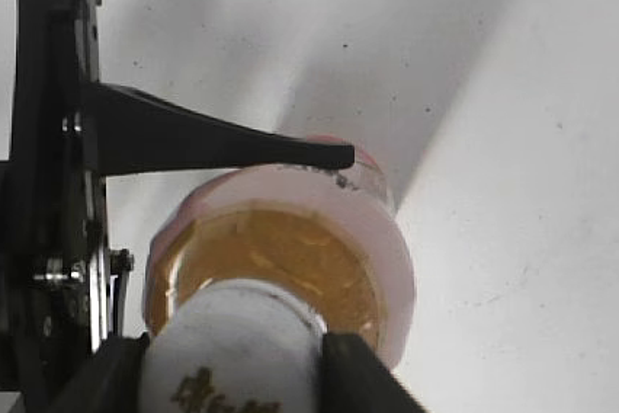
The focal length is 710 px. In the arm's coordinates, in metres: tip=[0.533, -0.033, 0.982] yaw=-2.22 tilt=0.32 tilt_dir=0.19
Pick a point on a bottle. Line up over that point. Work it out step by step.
Bottle: pixel (281, 255)
Going straight down, the gripper lands at: (233, 389)
Gap right in the picture ≈ 0.006 m
Gap up in the picture ≈ 0.021 m
Picture right, in the arm's axes = (cos(yaw), sin(yaw)) = (cos(-2.22), sin(-2.22)) = (-0.605, -0.797)
Picture up, in the arm's axes = (-sin(yaw), cos(yaw)) = (0.797, -0.605)
Move = gap right × picture right + gap up × picture up = 0.006 × (-0.605, -0.797) + 0.021 × (0.797, -0.605) = (0.013, -0.017) m
New position = tip + move = (0.533, -0.033) + (0.013, -0.017) = (0.546, -0.050) m
Distance to move = √(0.013² + (-0.017)²) = 0.021 m
Already lined up (within 0.02 m)? 0.021 ≥ 0.02, so no
